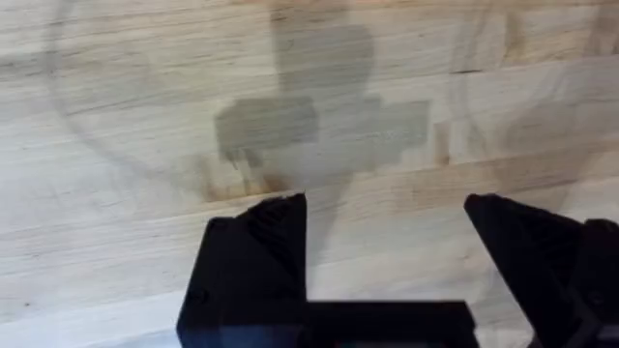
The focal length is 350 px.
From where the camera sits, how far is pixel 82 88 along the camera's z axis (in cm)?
26.4

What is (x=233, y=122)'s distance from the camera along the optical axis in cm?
29.5

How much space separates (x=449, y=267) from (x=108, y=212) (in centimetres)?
35.7

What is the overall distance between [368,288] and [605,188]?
0.970ft

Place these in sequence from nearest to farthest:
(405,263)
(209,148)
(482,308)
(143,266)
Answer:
(209,148)
(143,266)
(405,263)
(482,308)

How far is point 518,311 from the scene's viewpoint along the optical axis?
0.460 metres

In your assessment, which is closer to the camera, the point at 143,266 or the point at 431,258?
the point at 143,266

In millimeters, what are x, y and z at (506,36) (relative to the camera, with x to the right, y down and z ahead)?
(176, -125, 311)

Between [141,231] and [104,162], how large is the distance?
6.9 centimetres

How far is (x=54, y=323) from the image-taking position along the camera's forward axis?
0.336 m

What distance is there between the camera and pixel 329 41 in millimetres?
285

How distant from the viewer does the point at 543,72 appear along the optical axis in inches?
13.05

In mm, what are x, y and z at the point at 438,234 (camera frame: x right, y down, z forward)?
(144, 62, 384)

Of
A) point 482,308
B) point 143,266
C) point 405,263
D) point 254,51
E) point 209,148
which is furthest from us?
point 482,308

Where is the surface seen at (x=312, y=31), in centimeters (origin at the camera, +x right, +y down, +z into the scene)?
(0.5, -11.6, 27.9)

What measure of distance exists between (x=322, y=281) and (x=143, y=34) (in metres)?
0.283

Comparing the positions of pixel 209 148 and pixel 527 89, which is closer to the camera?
pixel 209 148

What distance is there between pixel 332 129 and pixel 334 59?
59 millimetres

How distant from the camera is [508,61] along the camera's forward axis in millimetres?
320

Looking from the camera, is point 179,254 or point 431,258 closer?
point 179,254

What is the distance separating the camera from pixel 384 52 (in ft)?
0.972

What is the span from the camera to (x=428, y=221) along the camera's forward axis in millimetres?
374

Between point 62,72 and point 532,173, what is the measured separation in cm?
44.2
